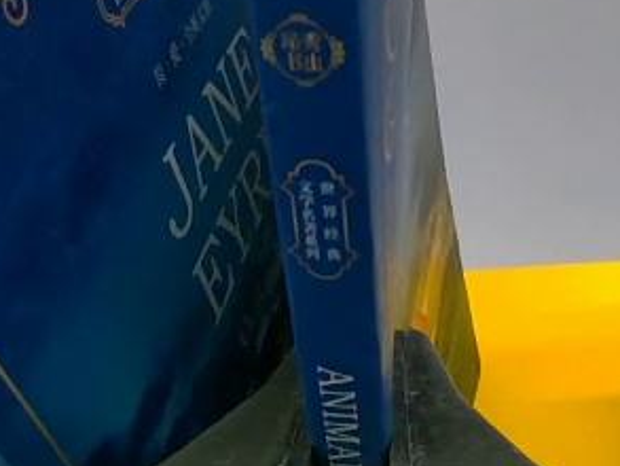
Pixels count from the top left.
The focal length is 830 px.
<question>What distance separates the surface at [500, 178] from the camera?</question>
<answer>Its depth is about 0.528 metres.</answer>
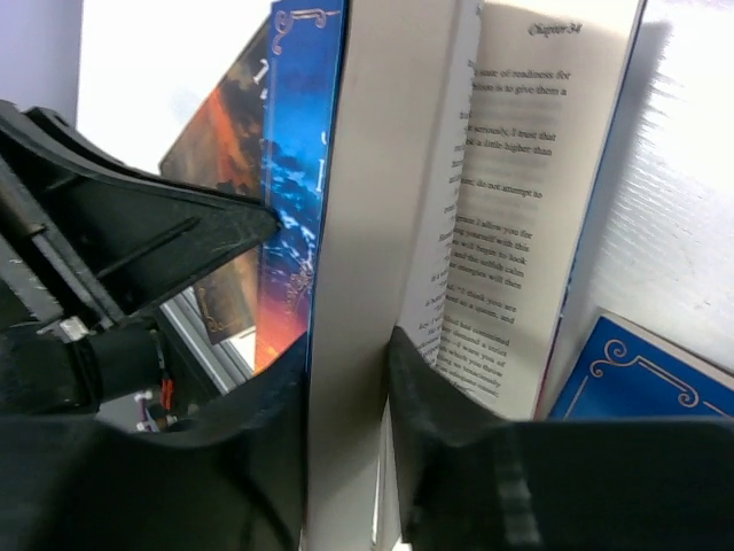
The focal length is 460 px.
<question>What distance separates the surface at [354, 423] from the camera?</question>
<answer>Its depth is about 0.127 metres.</answer>
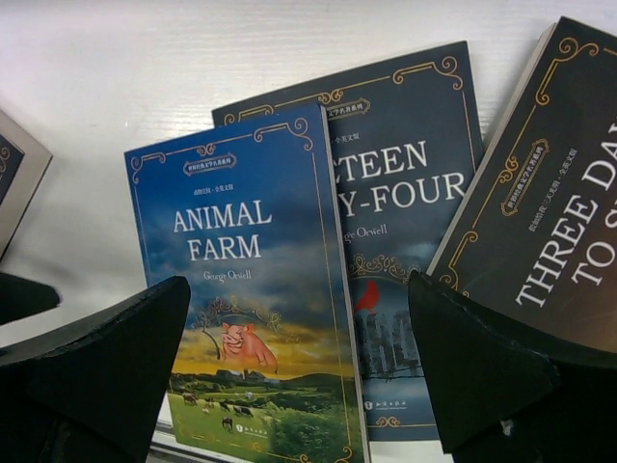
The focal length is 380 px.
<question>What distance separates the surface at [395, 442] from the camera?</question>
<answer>Its depth is about 0.234 metres.</answer>
